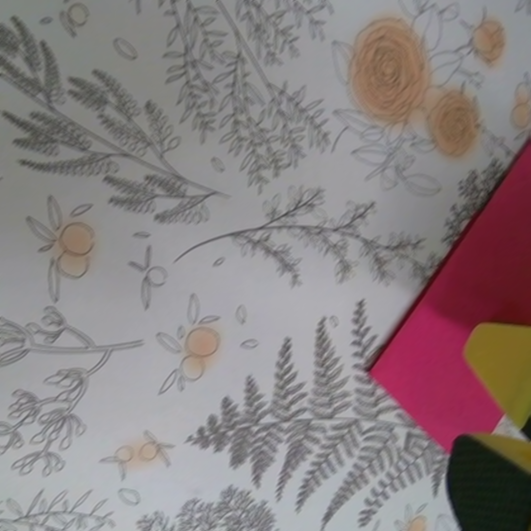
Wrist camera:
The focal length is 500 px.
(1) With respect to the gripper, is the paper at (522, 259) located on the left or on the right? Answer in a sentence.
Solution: Aligning the TCP with the paper at (522, 259) requires a shift to the right.
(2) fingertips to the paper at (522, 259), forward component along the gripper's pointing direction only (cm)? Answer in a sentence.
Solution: Moving straight along its axis, the tool tip reaches the level of the paper at (522, 259) after 14.8 centimetres.
